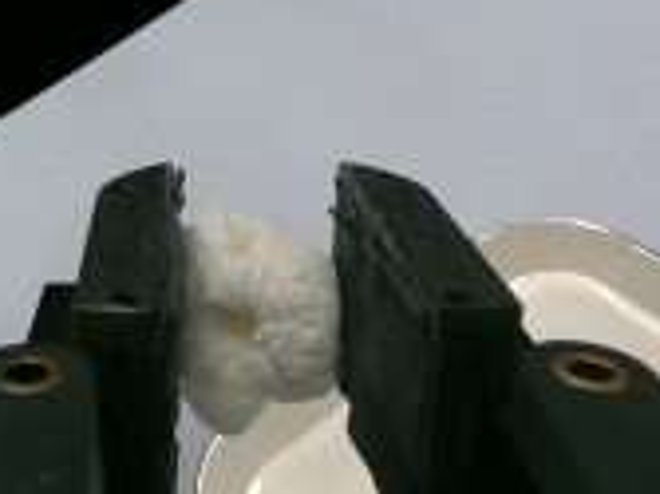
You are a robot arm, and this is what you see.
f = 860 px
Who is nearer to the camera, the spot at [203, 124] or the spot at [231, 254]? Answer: spot at [231, 254]
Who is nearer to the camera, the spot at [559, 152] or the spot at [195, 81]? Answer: spot at [559, 152]
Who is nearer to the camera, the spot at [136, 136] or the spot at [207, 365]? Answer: spot at [207, 365]
